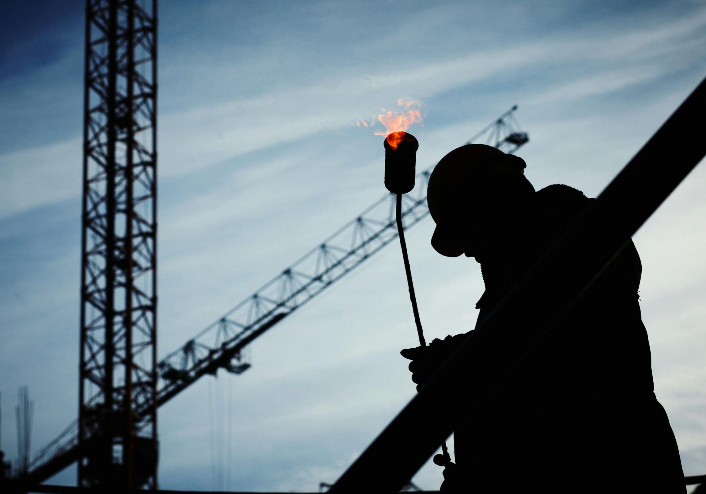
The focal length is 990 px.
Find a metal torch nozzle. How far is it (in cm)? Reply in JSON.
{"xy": [400, 162], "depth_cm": 191.9}
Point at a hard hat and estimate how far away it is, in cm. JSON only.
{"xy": [468, 182], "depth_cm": 225.2}
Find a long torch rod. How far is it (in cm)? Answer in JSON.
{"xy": [412, 293], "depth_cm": 212.7}
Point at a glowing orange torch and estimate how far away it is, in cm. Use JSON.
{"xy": [403, 184], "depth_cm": 191.9}
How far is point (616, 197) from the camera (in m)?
1.22
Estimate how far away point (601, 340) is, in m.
1.83
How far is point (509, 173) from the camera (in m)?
2.23
